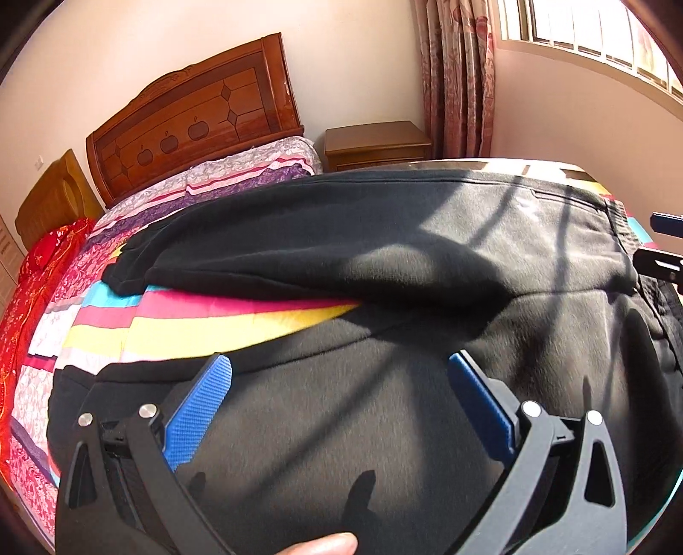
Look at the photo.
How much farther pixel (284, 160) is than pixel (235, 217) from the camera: 61.5 cm.
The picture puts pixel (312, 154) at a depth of 108.3 cm.
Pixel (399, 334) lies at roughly 18.6 cm from the camera.
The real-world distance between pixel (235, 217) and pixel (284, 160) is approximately 73.1 cm.
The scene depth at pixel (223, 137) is 110.3 cm.
